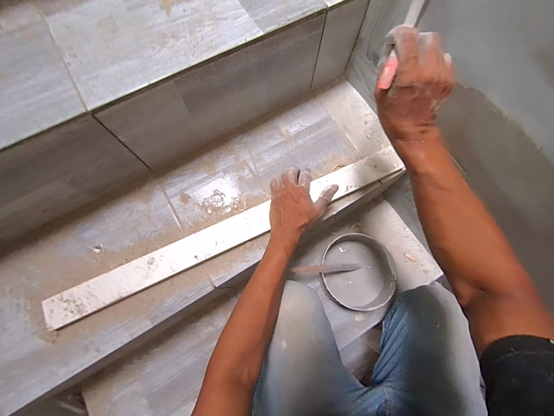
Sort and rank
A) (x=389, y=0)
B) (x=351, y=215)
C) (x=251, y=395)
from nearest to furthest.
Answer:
(x=251, y=395) → (x=389, y=0) → (x=351, y=215)

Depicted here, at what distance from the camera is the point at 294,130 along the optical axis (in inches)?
21.49

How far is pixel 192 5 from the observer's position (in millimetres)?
389

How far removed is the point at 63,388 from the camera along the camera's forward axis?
0.54 metres

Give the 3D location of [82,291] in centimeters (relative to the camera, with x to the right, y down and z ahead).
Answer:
(-34.5, 14.8, 42.9)

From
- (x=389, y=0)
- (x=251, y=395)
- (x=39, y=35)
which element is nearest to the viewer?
(x=251, y=395)

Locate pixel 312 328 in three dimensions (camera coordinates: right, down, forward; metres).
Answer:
(0.059, 0.200, 0.404)

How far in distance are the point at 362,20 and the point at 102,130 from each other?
503 mm

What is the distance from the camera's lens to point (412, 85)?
0.28 metres

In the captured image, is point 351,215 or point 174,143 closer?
point 174,143

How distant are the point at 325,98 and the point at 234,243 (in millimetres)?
395

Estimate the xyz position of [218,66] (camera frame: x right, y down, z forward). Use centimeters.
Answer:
(-9.2, -22.2, 38.0)

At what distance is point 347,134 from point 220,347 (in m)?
0.48

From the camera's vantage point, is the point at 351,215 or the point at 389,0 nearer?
the point at 389,0

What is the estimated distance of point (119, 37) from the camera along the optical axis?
0.36 m

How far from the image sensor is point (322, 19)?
415 millimetres

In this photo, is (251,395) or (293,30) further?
(293,30)

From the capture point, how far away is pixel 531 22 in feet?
0.92

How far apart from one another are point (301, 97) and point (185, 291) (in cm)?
48.9

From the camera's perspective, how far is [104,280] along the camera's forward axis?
436 mm

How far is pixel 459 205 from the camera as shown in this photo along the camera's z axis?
11.75 inches

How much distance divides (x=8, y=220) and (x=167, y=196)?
0.26 m

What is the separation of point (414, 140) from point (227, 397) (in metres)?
0.40
